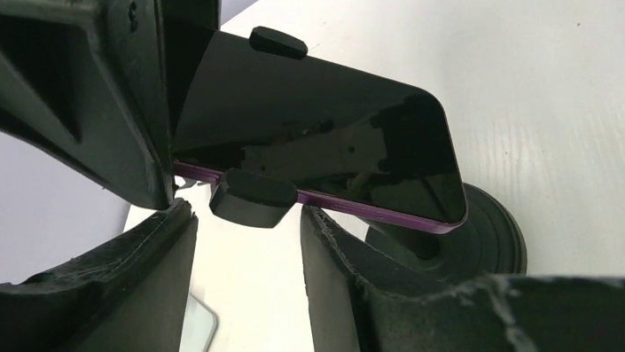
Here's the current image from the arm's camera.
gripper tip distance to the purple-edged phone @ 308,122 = 40 millimeters
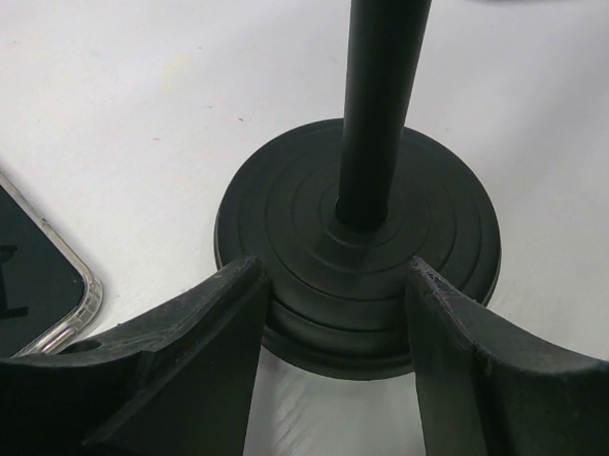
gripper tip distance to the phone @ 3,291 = 118 millimeters
